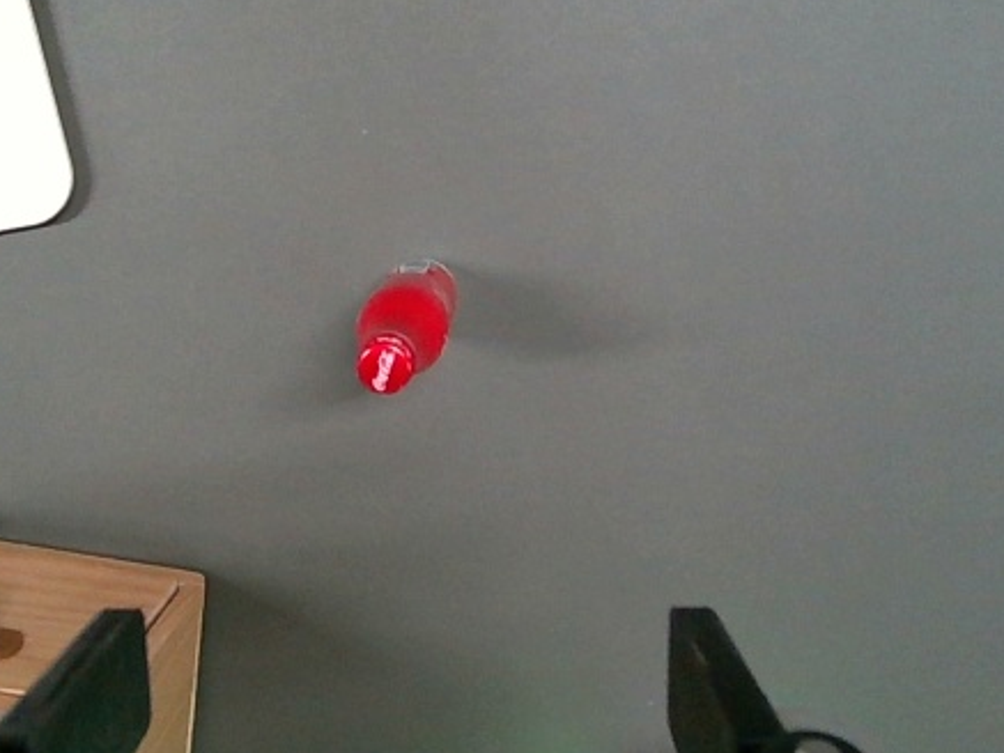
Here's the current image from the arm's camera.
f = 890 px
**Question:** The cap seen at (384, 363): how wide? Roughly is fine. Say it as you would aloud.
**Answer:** Twenty-eight millimetres.

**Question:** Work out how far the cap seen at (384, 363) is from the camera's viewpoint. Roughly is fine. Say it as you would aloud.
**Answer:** Four hundred thirty-six millimetres.

